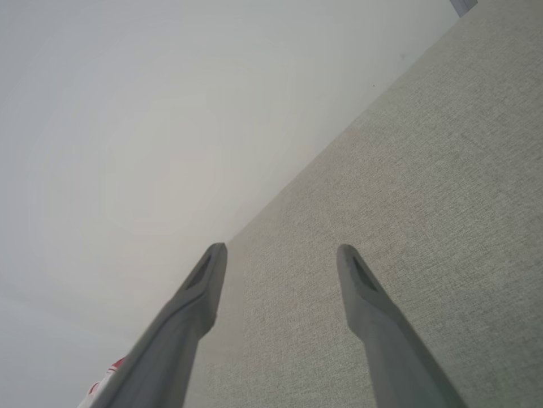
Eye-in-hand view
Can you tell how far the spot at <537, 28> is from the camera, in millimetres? 204
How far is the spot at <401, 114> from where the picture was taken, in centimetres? 28
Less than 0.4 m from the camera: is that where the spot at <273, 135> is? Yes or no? No
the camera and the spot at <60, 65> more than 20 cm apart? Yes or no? Yes
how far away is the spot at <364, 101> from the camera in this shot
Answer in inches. 21
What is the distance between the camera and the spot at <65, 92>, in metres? 0.52
